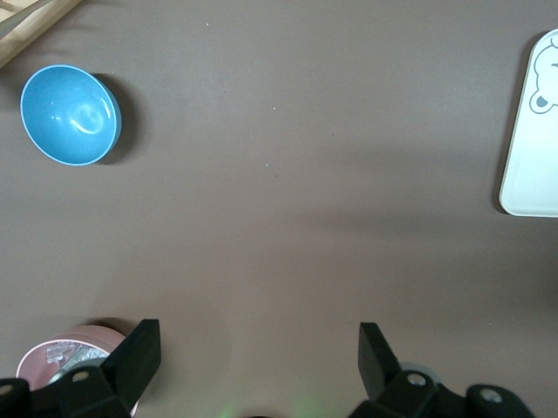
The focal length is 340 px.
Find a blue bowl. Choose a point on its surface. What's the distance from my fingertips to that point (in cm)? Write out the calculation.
Where the fingertips would meet: pixel (260, 340), depth ≈ 16.4 cm
Blue bowl: pixel (71, 115), depth ≈ 50.4 cm
Ahead = object depth - fingertip depth = 50.4 - 16.4 = 34.0 cm
Right of the fingertips ≈ -30.7 cm
Down from the fingertips ≈ -20.9 cm
Straight-line distance = √(ahead² + right² + down²) = √(34.0² + (-30.7)² + (-20.9)²) = 50.4 cm
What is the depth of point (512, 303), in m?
0.585
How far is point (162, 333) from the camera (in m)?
0.620
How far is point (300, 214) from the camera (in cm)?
55.2
